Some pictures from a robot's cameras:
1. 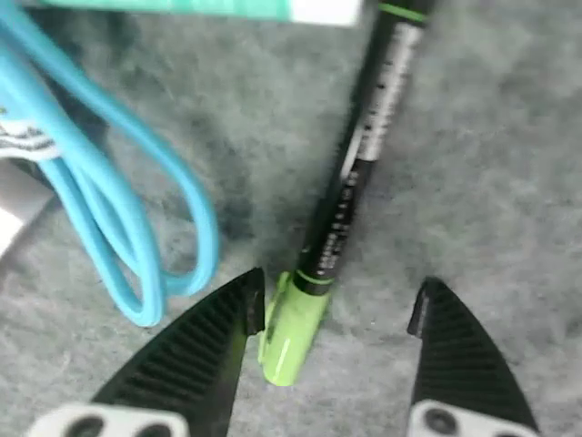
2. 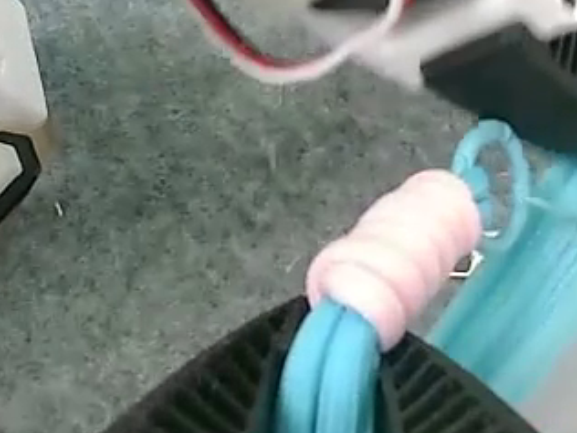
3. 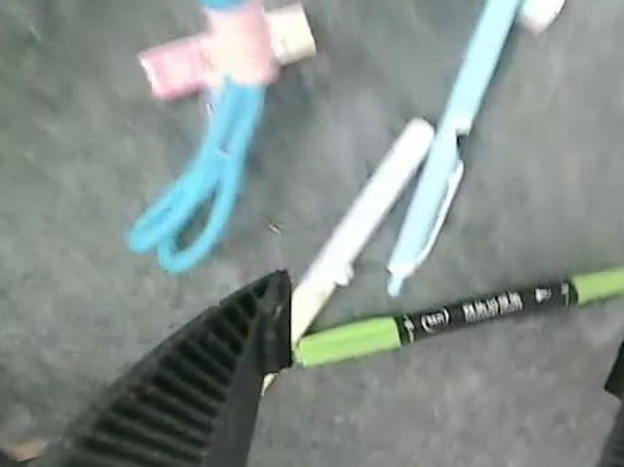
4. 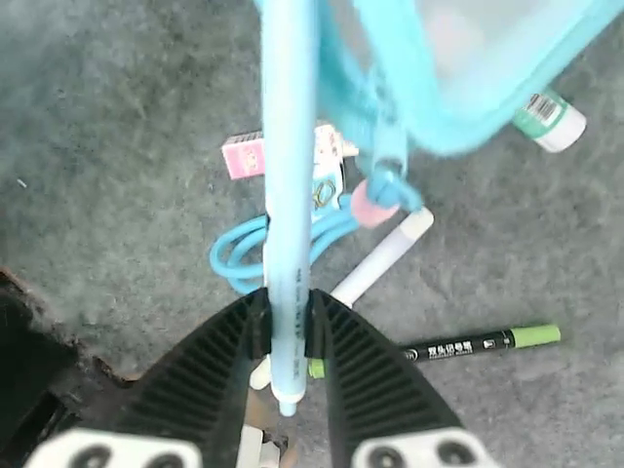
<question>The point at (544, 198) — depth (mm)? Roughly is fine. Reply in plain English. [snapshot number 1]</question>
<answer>Estimated at 108 millimetres.</answer>
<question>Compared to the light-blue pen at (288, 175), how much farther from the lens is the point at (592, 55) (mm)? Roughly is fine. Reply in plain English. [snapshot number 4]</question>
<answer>Looks like 88 millimetres.</answer>
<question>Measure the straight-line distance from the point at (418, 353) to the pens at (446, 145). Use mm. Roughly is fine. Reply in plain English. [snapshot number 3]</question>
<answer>86 millimetres or so.</answer>
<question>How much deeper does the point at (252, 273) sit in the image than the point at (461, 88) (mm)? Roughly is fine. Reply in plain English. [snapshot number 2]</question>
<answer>The point at (252, 273) is farther by 156 millimetres.</answer>
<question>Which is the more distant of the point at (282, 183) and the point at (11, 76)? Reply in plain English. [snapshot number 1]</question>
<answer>The point at (282, 183), I'd say.</answer>
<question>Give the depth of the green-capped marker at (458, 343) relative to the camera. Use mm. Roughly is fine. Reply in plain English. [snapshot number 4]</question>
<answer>Estimated at 246 millimetres.</answer>
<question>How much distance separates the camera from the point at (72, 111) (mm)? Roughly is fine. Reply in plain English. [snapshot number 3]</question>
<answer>235 millimetres from the camera.</answer>
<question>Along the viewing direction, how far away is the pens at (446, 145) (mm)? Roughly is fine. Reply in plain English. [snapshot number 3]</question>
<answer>The depth is 243 millimetres.</answer>
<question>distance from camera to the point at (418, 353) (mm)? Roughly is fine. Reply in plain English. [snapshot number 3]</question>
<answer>Somewhere near 261 millimetres.</answer>
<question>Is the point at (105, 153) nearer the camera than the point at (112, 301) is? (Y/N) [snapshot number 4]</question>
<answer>Y</answer>
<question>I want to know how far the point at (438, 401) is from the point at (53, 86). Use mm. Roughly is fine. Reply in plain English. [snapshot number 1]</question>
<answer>They're about 110 millimetres apart.</answer>
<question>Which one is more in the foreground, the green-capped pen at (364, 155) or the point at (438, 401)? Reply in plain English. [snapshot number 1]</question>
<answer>the point at (438, 401)</answer>
